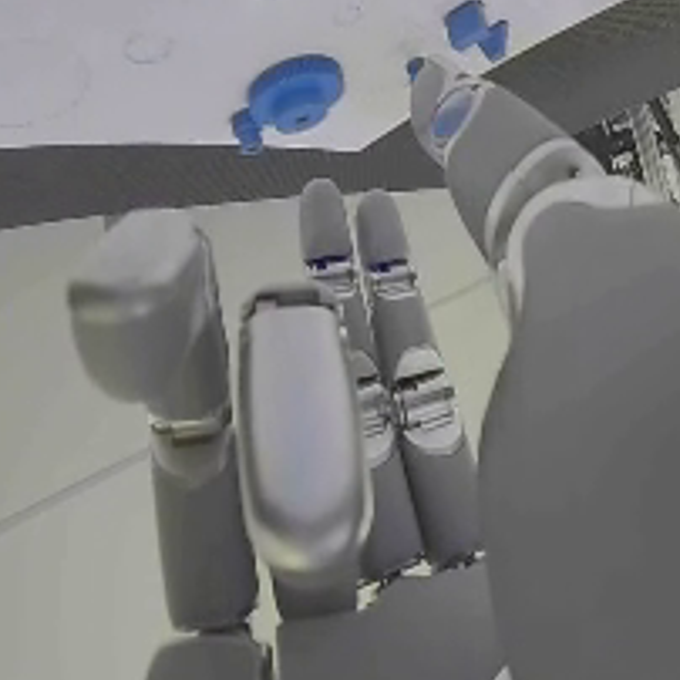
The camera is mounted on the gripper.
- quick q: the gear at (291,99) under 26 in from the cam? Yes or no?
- yes
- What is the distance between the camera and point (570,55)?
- About 344 mm from the camera.
